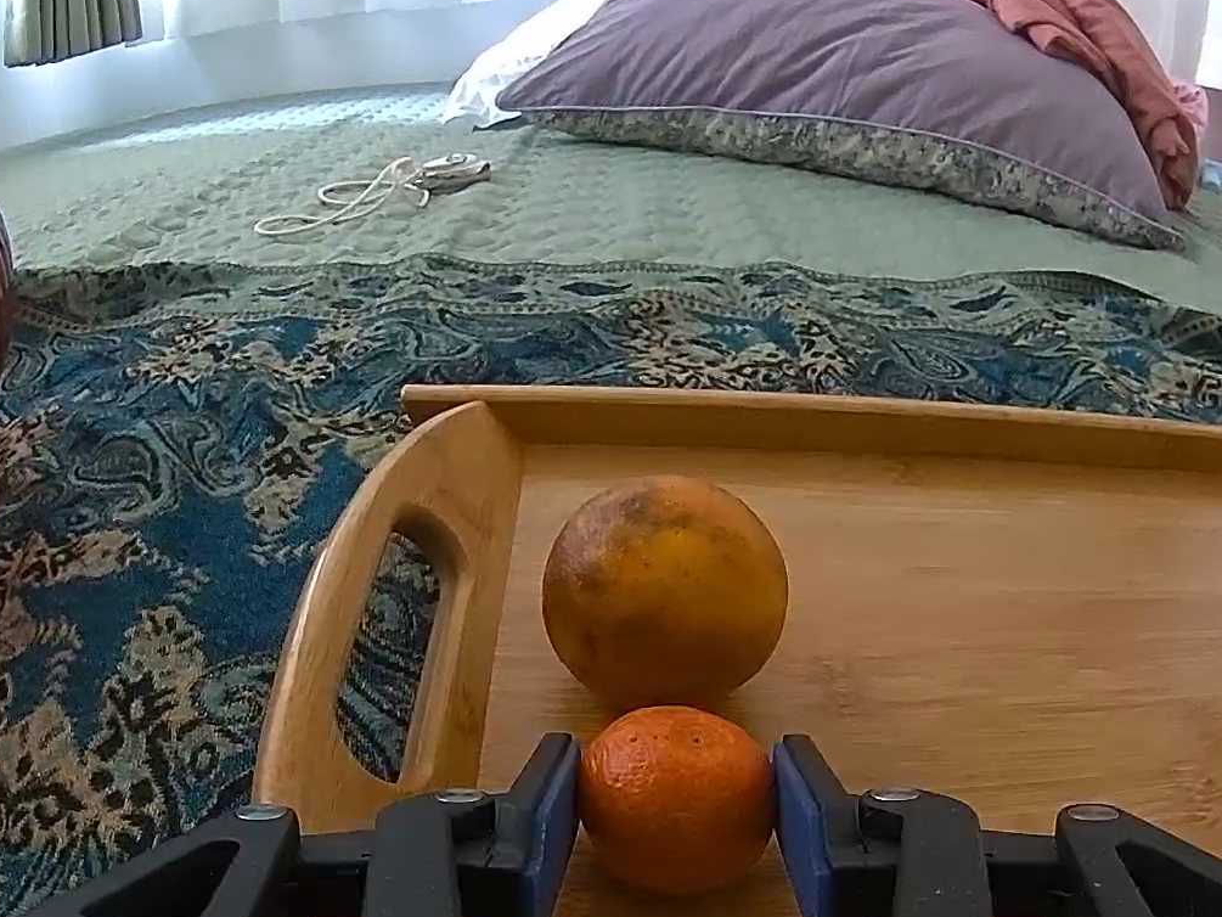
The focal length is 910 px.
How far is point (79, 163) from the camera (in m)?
0.911
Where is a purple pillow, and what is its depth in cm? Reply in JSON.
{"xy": [846, 86], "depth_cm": 75.8}
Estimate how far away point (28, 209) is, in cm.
69.9
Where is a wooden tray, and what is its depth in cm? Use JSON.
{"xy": [1052, 545], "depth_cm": 26.4}
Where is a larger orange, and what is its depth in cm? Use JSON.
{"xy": [665, 592], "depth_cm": 17.2}
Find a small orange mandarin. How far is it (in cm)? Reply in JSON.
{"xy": [675, 797], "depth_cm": 13.4}
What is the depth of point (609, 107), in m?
0.822
